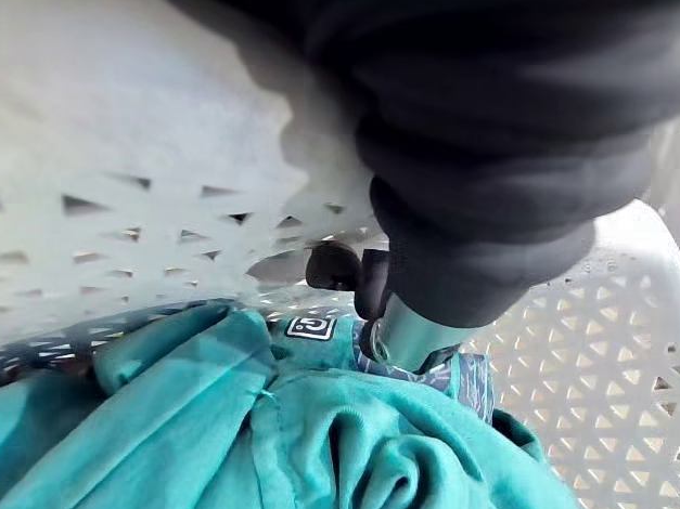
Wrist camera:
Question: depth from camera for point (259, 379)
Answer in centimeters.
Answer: 10.1 cm

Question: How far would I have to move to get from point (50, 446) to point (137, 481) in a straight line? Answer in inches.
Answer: 1.7 in

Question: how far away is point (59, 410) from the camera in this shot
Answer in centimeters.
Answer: 11.1 cm

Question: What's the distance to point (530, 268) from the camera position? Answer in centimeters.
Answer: 6.9 cm

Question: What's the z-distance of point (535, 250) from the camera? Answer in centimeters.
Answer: 6.6 cm

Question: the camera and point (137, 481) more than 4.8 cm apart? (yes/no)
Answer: yes

